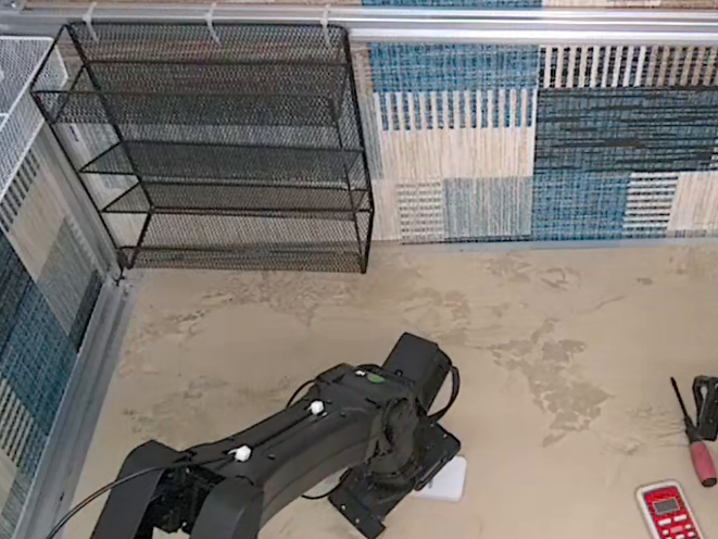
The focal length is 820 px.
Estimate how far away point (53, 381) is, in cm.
110.9
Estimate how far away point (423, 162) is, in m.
1.162
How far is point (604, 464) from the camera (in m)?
1.008
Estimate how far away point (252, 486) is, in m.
0.527
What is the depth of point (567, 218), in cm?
124.6
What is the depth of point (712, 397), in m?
0.798
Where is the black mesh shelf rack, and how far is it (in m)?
(199, 146), 1.125 m
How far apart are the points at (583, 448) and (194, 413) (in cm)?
49.7
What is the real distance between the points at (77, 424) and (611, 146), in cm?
80.8
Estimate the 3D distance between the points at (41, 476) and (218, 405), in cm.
24.3
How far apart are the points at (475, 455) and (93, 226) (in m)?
0.664
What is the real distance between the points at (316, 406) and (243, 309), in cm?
59.0
